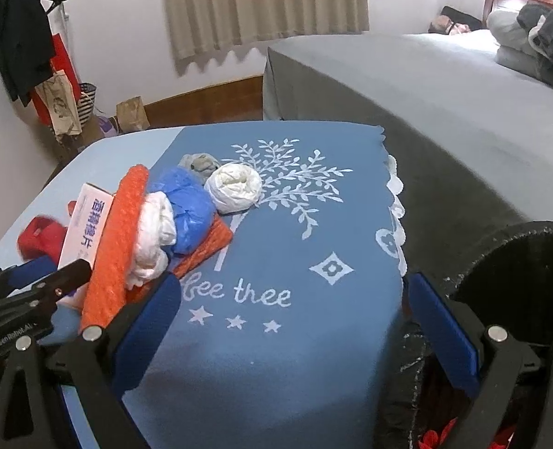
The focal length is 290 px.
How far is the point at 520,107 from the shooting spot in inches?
19.81

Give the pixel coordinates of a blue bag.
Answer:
(188, 204)

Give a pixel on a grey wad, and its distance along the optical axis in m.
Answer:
(200, 162), 0.297 m

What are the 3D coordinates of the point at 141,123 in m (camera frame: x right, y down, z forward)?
(-1.020, -0.728, 1.853)

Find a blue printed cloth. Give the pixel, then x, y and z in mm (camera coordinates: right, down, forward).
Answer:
(295, 357), at (11, 89, 175)

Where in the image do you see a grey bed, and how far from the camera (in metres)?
(480,112), 0.488 metres

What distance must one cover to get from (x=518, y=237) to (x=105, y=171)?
1.825 feet

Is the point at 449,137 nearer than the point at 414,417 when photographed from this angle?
No

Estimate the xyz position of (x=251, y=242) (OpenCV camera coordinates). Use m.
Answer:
(-0.022, 0.016, 0.256)

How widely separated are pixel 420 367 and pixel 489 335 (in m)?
0.09

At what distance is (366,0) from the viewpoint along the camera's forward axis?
5.330ft

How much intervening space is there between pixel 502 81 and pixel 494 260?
98.7 cm

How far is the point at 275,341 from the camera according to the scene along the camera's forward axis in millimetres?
186

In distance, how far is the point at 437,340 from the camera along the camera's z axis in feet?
0.26

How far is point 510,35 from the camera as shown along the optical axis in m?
0.79

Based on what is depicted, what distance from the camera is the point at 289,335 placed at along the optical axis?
0.19 metres

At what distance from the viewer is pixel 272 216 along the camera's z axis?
277 millimetres

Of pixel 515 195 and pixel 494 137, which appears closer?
pixel 515 195

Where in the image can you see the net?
(119, 236)

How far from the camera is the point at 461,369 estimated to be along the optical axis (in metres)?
0.06

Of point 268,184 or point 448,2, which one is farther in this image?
point 448,2

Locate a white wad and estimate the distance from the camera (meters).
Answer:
[234, 183], 0.271 meters

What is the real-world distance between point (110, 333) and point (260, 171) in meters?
0.28
